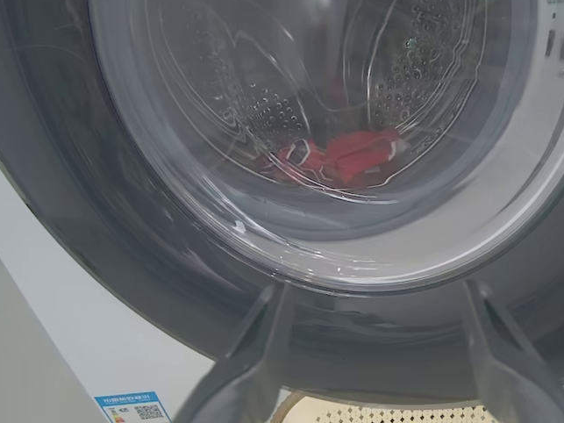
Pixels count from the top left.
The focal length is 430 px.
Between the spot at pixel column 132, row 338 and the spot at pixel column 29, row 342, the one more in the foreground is the spot at pixel column 132, row 338.
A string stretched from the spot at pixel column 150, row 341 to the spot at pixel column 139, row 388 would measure 0.07 meters.
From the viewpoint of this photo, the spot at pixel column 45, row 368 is 0.70 meters away.
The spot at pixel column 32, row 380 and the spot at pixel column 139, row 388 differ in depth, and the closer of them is the spot at pixel column 139, row 388.
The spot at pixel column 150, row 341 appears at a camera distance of 0.43 meters.
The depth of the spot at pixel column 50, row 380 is 0.68 meters.
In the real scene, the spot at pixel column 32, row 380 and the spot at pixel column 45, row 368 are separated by 0.02 meters, point to point.
